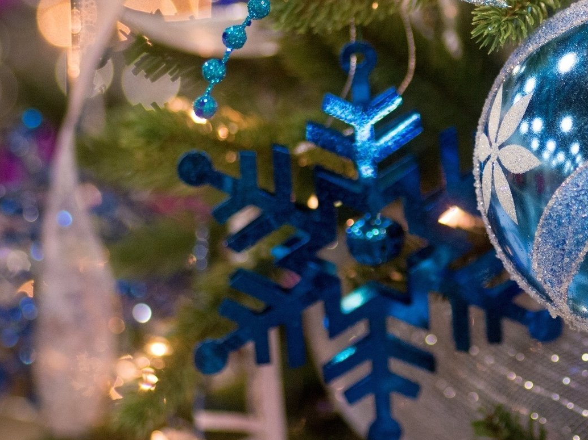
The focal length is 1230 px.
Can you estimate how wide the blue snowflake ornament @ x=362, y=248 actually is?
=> 11.1 centimetres
